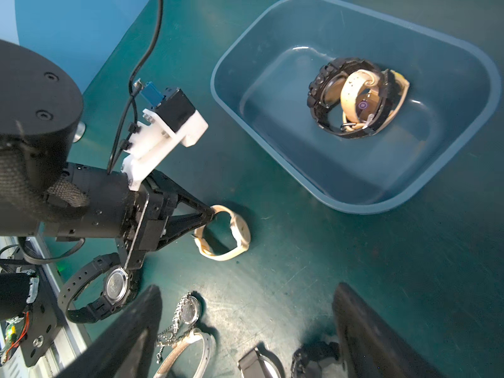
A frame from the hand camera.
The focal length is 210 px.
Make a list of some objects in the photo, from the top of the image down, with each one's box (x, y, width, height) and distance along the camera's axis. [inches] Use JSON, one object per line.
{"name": "blue plastic bin", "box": [211, 0, 290, 214], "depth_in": 12.2}
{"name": "black wristwatch", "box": [58, 253, 82, 70], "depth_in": 10.9}
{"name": "black wristwatch", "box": [291, 341, 49, 37], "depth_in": 6.5}

